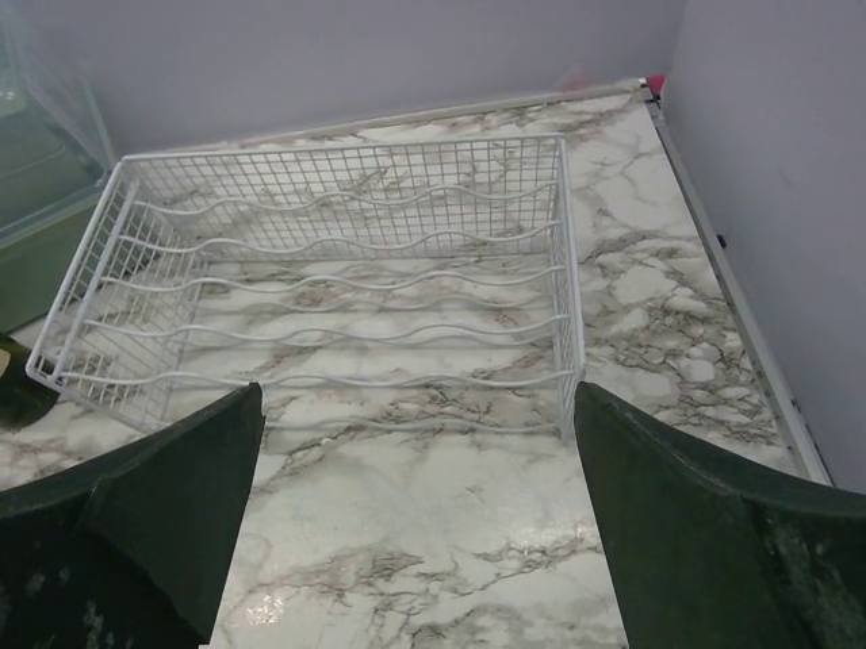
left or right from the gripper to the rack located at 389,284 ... left
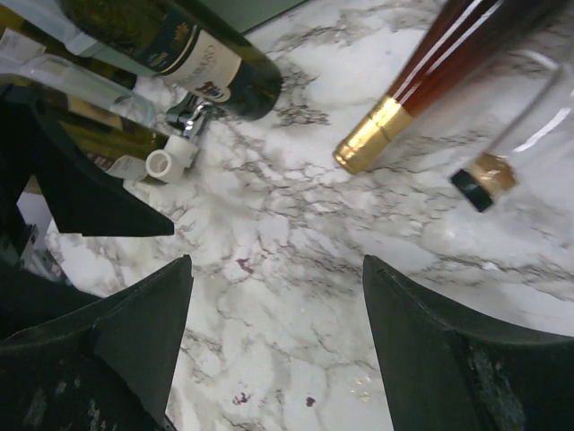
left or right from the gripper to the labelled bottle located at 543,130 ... right
